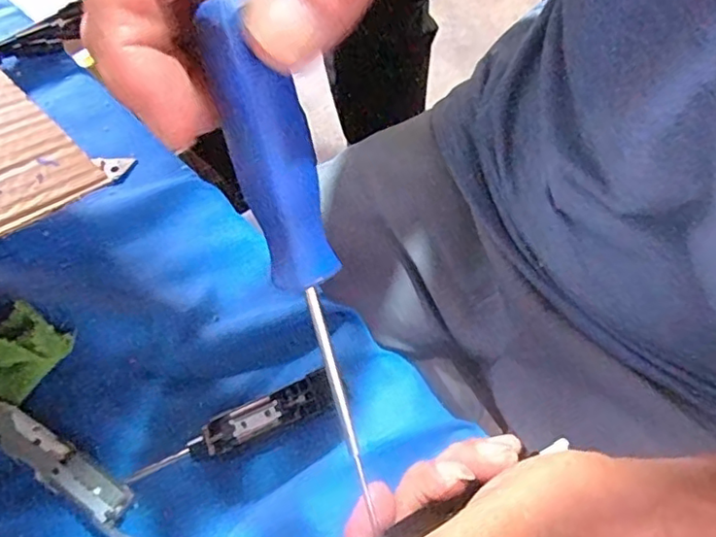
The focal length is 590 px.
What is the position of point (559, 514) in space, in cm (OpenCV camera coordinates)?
(6.5, 8.0, 19.6)

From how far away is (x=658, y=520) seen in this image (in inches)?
8.05

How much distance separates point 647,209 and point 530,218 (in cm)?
7.9

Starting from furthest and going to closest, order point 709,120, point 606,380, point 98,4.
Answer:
point 606,380, point 709,120, point 98,4

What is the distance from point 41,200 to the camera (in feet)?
0.962

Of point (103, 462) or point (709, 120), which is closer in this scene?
point (709, 120)

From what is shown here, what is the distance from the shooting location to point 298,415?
284 millimetres

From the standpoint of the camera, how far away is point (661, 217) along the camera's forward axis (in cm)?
30.6

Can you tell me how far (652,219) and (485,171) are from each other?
12.3 cm

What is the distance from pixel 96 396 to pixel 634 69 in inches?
12.01

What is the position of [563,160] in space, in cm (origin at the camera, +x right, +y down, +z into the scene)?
(11.9, -6.2, 34.3)

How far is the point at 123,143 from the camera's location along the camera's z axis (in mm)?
381

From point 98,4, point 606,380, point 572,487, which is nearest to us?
point 98,4

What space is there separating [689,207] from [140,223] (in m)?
0.299

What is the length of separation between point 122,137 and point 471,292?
26.1 cm

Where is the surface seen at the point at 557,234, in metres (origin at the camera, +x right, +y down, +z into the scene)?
(0.121, -0.021, 0.361)

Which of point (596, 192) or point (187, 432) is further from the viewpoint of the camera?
point (596, 192)

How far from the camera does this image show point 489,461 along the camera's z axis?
0.236 m

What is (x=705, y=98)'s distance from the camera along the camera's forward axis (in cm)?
24.9

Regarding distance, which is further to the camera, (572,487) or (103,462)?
(103,462)

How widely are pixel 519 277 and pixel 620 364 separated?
0.081 meters

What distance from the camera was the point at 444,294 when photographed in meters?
0.444

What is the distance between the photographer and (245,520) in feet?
0.863
